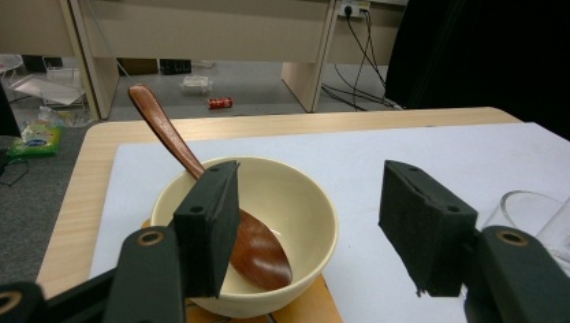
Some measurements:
Q1. What is the direct line distance between the surface at (354, 152) and the bowl @ (298, 203)? (in cm) Roughly is fine.
A1. Approximately 18 cm.

Q2. I'm wondering how far the surface at (218, 242) is from the surface at (491, 208). (in cm) Roughly is fine.
A2. Approximately 37 cm.

Q3. What's the camera depth reading for the bowl @ (298, 203)? (in cm) Roughly is fine.
A3. Approximately 24 cm.

Q4. Range to the surface at (208, 63)? (in cm) Roughly is fine.
A4. Approximately 235 cm.

Q5. What's the range from the camera to the surface at (354, 152)? (in cm) Roughly is fine.
A5. Approximately 40 cm.

